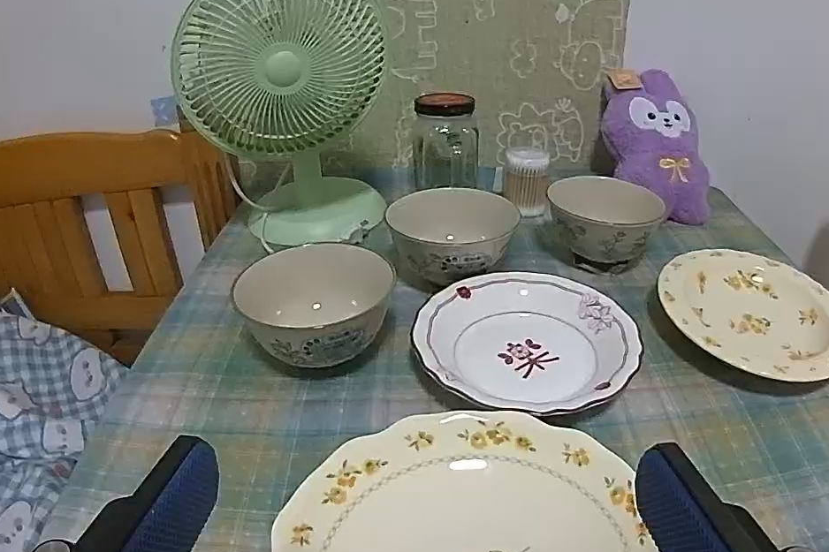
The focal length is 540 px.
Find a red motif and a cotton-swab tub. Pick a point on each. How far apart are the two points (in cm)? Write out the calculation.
Red motif: at (528, 350), depth: about 43.1 cm
Cotton-swab tub: at (527, 181), depth: about 63.9 cm
Offset in the image plane: about 18.3 cm
Depth offset = 63.9 - 43.1 = 20.8 cm
Distance = sqrt(offset in the image plane^2 + depth offset^2) = sqrt(18.3^2 + 20.8^2) = 27.7 cm
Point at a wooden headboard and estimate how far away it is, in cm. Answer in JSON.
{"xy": [49, 212], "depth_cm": 76.0}
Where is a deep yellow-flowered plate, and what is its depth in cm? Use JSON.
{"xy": [756, 313], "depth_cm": 46.3}
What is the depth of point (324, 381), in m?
0.413
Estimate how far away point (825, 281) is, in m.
0.870
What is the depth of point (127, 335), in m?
0.907
